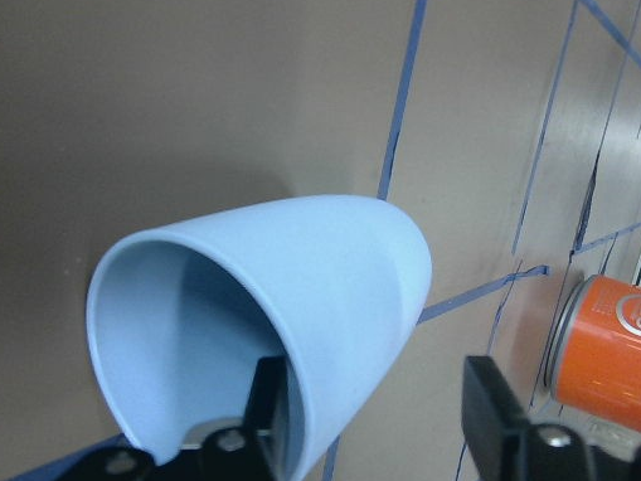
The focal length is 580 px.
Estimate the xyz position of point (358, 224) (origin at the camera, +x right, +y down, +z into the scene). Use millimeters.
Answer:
(13, -5, 197)

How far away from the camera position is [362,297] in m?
0.177

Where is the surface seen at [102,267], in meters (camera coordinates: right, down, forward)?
(-0.061, 0.008, 0.165)

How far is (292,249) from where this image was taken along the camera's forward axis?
0.166m

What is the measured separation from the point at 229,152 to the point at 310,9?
0.062 m

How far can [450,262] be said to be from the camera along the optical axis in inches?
15.04

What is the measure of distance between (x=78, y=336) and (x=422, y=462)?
0.333 meters

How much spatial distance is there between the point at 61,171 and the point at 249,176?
2.77 inches

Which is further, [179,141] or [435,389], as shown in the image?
[435,389]

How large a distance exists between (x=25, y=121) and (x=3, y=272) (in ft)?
0.120

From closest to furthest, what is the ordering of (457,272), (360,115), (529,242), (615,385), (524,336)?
(360,115)
(457,272)
(529,242)
(524,336)
(615,385)

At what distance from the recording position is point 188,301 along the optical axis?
196 mm

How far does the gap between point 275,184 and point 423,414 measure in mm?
254

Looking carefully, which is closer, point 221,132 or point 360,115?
point 221,132

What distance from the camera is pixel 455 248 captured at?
385 millimetres

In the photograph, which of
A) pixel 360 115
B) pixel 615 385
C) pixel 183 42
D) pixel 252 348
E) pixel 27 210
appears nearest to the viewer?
pixel 27 210

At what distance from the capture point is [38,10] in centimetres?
13.4

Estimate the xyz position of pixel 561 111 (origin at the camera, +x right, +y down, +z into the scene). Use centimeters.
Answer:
(21.2, -11.4, 51.0)

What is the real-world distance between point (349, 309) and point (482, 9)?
9.44 inches

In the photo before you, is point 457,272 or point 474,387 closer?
point 474,387

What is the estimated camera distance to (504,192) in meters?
0.437

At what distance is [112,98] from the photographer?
0.155 meters

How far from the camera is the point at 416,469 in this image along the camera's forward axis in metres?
0.420
